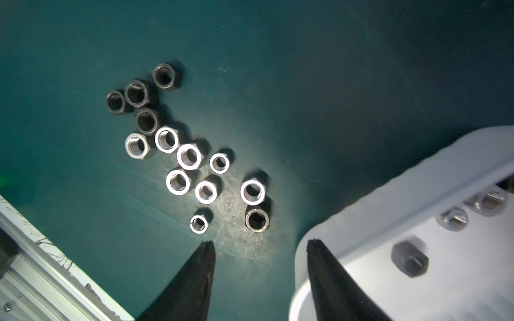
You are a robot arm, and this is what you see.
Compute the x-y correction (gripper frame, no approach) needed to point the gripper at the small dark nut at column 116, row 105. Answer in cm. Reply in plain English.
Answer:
Aligning the claw with the small dark nut at column 116, row 105 in the gripper's own frame takes 13.9 centimetres left and 5.2 centimetres up.
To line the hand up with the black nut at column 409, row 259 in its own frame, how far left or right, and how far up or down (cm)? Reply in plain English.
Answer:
To center the black nut at column 409, row 259 on the tool axis, the gripper moves 14.1 centimetres right and 6.9 centimetres down.
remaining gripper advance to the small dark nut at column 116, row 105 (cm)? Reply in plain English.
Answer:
Depth-wise, along the approach, the small dark nut at column 116, row 105 lies in front of the fingers by 11.1 centimetres.
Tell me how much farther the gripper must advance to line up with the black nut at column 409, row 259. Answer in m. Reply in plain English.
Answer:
For the fingertips to be even with the black nut at column 409, row 259, the arm must advance 0.051 metres.
